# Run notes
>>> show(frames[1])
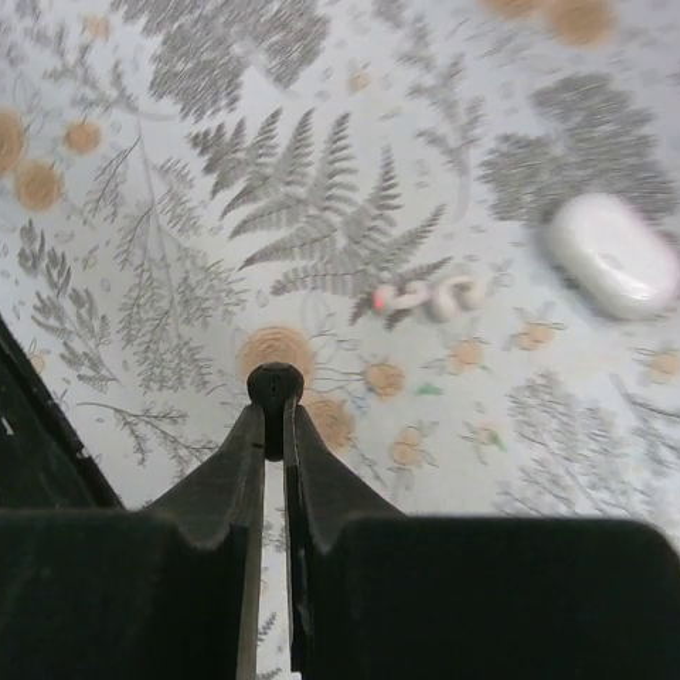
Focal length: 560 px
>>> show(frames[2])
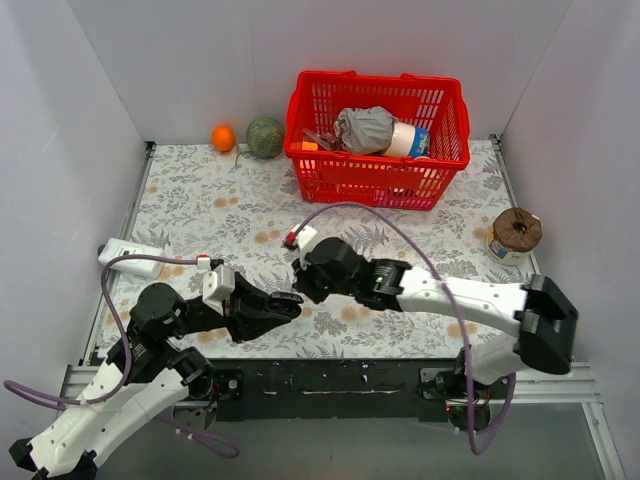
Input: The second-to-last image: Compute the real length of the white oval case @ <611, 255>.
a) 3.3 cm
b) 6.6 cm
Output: b)
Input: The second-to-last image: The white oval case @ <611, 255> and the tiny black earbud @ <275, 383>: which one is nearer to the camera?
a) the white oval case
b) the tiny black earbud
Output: b)
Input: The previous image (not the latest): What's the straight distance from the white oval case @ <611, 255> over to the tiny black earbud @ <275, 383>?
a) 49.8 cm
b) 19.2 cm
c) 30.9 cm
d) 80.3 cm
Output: b)
